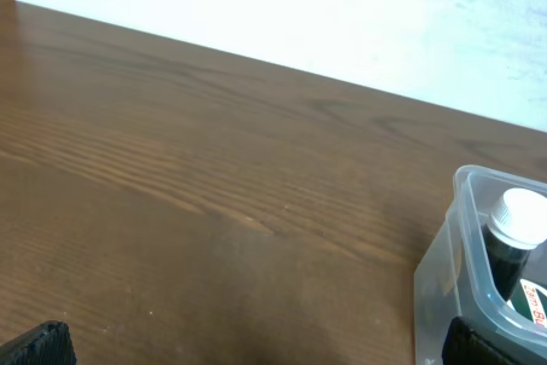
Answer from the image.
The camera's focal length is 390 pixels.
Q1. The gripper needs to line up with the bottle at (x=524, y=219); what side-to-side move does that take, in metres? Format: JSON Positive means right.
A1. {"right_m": 0.147}

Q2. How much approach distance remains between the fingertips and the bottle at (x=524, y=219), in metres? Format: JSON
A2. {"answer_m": 0.111}

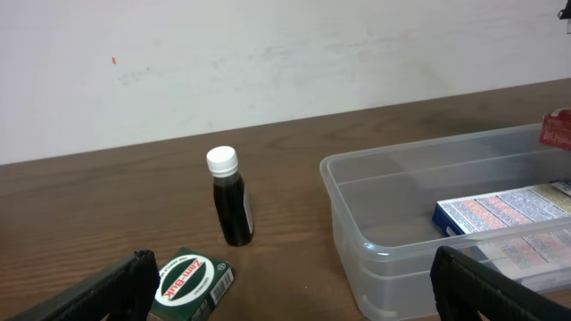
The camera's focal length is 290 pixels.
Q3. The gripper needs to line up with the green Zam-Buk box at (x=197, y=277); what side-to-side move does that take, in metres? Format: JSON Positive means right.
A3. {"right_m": -0.086}

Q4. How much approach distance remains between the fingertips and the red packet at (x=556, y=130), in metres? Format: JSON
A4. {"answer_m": 0.188}

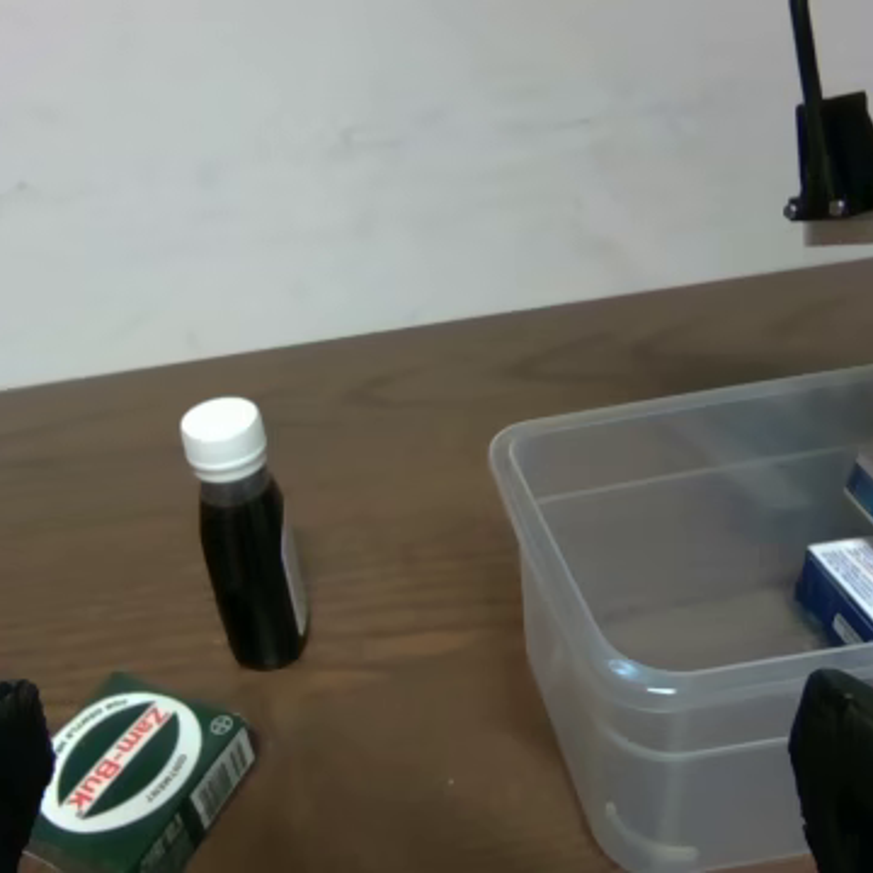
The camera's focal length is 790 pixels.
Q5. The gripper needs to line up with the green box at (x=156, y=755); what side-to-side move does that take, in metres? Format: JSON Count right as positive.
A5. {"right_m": -0.083}

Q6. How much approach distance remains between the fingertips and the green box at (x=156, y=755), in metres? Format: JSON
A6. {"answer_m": 0.122}

